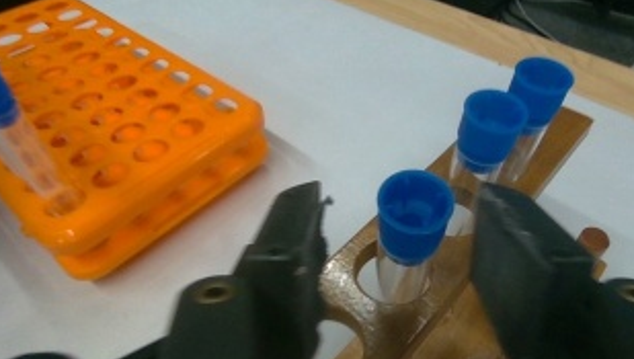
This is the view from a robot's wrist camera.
How distant is the spot at pixel <261, 99> from the spot at pixel <319, 308>? Measure in cm.
Answer:
Roughly 26.0 centimeters
What is the Euclidean distance between the spot at pixel <109, 29> and the spot at pixel <626, 99>? Measure in cm.
Answer:
Roughly 39.3 centimeters
distance from camera to the spot at pixel <319, 308>? Measure in cm.
Answer:
Roughly 9.7 centimeters
What's the camera depth reading for the spot at pixel <460, 277>? Measure in cm.
Answer:
Roughly 12.4 centimeters
Judging from the image, how far is the spot at pixel <265, 85> from the spot at pixel <460, 277>? Measure in cm.
Answer:
Roughly 26.0 centimeters
How far is the spot at pixel <261, 99> from me, looking through this camera? Measure in cm.
Answer:
Roughly 33.8 centimeters
What's the depth of the spot at pixel <626, 99> in this frame? Measure in cm.
Answer:
Roughly 33.4 centimeters
Camera-to-spot at pixel <265, 85> range? Measure in cm.
Answer:
Roughly 35.1 centimeters
